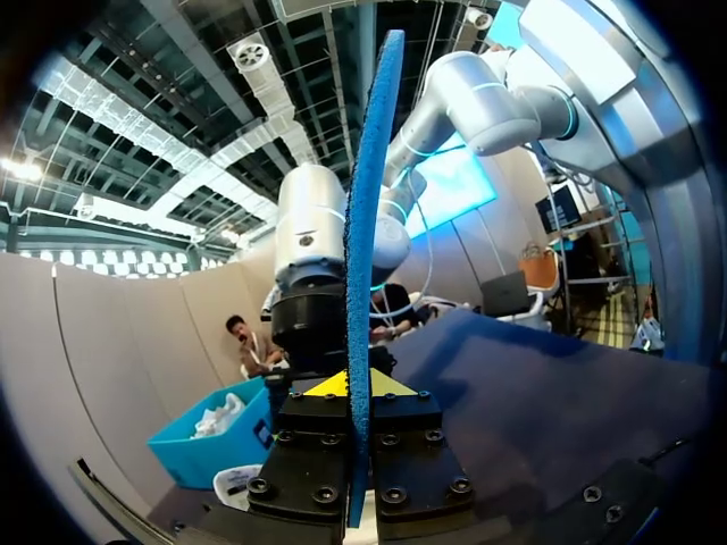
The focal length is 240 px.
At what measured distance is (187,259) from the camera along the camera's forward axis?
5530mm

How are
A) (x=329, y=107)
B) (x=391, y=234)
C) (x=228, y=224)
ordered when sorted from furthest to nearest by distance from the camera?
(x=228, y=224) → (x=329, y=107) → (x=391, y=234)

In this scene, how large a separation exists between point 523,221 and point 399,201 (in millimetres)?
2086

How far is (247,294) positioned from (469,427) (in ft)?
8.640

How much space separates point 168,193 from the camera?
3.722 metres

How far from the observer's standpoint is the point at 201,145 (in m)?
3.494

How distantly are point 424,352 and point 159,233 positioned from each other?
22.736 feet

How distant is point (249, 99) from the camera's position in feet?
10.728

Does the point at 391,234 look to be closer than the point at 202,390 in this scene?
Yes

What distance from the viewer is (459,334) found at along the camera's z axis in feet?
2.265

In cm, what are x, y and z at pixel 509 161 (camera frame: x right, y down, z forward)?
(158.8, -125.0, 200.5)

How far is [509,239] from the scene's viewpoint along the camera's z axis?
76.84 inches

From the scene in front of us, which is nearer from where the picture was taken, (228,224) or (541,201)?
(541,201)

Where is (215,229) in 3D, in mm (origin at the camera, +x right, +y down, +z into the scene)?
(-4267, -1407, 5992)

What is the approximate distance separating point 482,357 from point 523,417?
0.810 ft

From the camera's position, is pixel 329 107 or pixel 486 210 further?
pixel 329 107

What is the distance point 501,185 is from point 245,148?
4.600 meters

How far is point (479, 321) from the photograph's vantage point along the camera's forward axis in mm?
696

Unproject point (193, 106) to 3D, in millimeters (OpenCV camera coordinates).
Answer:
(-2976, -3050, 2622)

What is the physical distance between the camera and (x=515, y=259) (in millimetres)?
1937

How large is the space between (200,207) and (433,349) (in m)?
6.714

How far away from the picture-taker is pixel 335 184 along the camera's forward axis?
0.329m

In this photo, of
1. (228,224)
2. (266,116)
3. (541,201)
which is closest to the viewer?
(541,201)
